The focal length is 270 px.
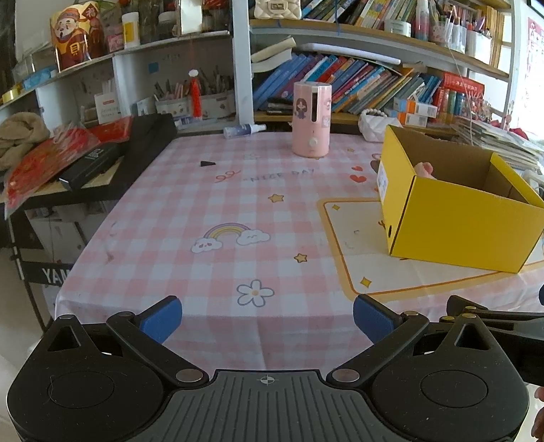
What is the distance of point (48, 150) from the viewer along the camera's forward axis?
600 millimetres

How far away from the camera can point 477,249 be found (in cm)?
27.3

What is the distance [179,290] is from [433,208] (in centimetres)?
30.3

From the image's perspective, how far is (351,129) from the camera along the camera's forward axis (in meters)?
0.740

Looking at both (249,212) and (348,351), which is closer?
(348,351)

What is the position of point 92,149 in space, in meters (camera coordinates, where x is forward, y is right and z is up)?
(0.543, -0.449, 0.185)

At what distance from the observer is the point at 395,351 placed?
67 mm

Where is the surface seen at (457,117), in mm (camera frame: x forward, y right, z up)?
(685, 618, 354)

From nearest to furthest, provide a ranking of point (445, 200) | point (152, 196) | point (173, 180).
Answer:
point (445, 200), point (152, 196), point (173, 180)

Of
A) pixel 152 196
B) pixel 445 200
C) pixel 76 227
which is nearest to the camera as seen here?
pixel 445 200

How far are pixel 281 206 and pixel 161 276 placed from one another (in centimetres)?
20.8

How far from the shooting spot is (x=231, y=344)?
264 millimetres

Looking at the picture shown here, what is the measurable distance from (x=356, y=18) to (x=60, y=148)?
0.953 meters

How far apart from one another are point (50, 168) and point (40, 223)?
0.692m

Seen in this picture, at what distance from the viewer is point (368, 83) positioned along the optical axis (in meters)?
0.710

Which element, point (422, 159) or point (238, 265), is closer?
point (238, 265)

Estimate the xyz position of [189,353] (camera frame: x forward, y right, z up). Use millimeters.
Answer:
(267, -95, -151)

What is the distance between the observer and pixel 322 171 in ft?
1.685

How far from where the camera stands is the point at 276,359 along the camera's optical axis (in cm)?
27.0

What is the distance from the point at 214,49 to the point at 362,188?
2.487 ft

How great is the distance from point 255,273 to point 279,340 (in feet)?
0.267

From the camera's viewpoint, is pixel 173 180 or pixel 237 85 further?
pixel 237 85

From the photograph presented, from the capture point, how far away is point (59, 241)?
0.996 m
